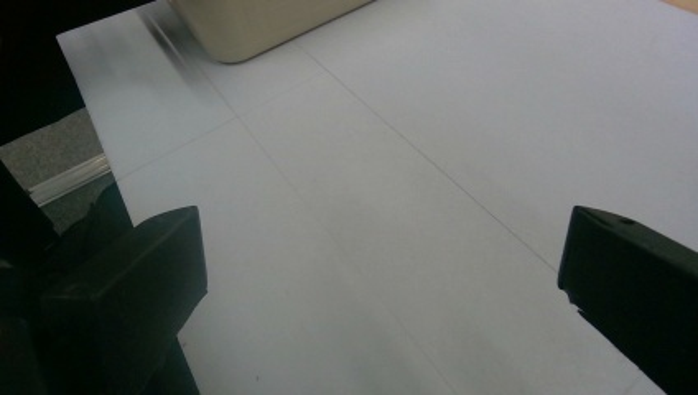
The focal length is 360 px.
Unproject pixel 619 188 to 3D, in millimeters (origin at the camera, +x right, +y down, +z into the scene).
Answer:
(181, -6, 237)

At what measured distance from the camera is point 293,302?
0.215m

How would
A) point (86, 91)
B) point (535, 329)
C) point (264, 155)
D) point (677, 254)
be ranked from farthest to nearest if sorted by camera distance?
point (86, 91)
point (264, 155)
point (535, 329)
point (677, 254)

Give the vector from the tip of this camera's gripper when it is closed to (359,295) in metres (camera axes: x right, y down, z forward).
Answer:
(-0.002, 0.052, 0.101)

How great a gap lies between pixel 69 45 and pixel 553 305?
51.1 cm

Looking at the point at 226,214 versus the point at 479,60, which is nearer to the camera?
the point at 226,214

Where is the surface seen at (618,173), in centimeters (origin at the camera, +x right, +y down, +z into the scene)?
(18.5, -1.6, 24.4)

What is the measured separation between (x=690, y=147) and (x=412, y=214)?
0.204 metres

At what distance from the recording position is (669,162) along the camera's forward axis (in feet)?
0.806

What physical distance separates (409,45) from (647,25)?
0.716 feet

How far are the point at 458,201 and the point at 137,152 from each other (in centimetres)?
25.6

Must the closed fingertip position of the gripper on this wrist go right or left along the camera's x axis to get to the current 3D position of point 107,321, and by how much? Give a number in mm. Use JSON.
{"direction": "left", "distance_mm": 46}

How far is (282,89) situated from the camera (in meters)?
0.321

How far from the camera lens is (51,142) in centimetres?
125.8

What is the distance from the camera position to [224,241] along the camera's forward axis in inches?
9.50

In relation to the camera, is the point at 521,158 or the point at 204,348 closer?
the point at 204,348

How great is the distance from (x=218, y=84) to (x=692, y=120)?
0.385 m

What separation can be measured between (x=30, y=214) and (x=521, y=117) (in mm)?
517

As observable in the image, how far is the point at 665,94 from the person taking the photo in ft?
0.918

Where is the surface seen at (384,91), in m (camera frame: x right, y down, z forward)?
(0.031, -0.091, 0.309)

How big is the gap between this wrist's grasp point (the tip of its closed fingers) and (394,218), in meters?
0.130

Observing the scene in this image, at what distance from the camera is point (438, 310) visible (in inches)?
8.05

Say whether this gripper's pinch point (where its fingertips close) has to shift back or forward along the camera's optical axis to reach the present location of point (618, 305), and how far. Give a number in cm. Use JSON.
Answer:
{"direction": "back", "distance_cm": 3.9}

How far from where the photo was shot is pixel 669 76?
290 mm

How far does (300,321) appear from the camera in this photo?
0.682 ft

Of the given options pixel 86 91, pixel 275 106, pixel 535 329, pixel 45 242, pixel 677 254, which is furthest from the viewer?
pixel 45 242
